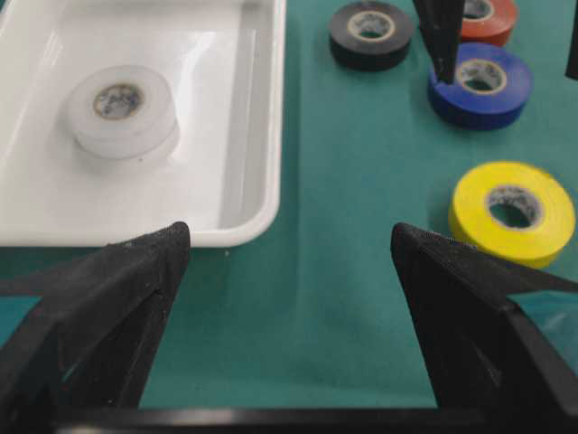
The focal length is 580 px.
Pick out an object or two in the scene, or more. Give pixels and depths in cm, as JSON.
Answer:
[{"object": "black roll", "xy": [370, 34], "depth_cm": 47.3}]

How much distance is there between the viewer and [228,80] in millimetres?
458

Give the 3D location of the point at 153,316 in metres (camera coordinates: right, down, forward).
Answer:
(-0.031, 0.025, 0.140)

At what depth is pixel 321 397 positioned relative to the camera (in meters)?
0.32

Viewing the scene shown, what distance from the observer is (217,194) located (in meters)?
0.40

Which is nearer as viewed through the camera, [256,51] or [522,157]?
[522,157]

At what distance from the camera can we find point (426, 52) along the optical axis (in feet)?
1.54

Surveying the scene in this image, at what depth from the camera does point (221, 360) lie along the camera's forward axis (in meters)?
0.33

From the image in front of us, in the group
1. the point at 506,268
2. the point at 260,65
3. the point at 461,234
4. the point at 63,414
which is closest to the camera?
the point at 63,414

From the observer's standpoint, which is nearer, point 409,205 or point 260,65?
point 409,205

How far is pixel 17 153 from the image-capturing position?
41.9cm

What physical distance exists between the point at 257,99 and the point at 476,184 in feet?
0.54

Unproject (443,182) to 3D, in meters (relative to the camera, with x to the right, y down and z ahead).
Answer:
(0.112, -0.021, 0.397)

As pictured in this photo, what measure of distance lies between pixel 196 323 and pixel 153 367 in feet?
0.12

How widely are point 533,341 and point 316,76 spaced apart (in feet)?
1.28

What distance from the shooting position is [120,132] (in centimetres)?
39.8

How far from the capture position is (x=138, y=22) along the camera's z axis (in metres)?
0.50

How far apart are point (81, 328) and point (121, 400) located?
3.3 cm
